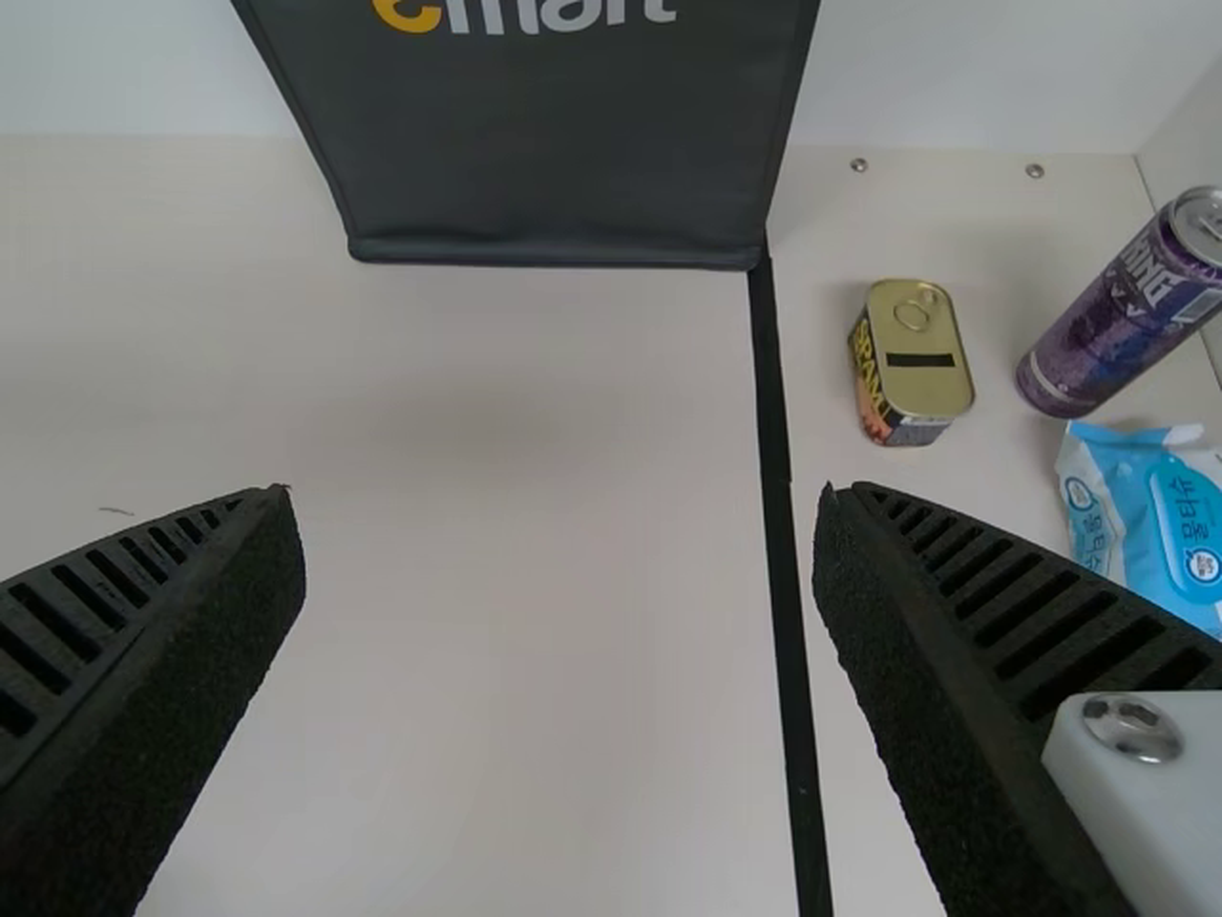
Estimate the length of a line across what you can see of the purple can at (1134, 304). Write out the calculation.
Real size: about 5.7 cm
Opposite edges: (1101, 273), (1178, 345)
Apparent size = sqrt((1178 - 1101)^2 + (345 - 273)^2) = 105 px
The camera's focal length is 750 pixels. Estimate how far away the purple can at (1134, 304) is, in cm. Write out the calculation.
Distance from the camera = focal length * real size / apparent size = 750 * 5.7 / 105 = 40.7 cm
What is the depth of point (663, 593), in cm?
44.1
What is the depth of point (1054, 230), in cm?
56.6
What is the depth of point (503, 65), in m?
0.403
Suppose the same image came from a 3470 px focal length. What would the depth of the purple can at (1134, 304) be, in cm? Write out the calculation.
Distance from the camera = focal length * real size / apparent size = 3470 * 5.7 / 105 = 188.4 cm
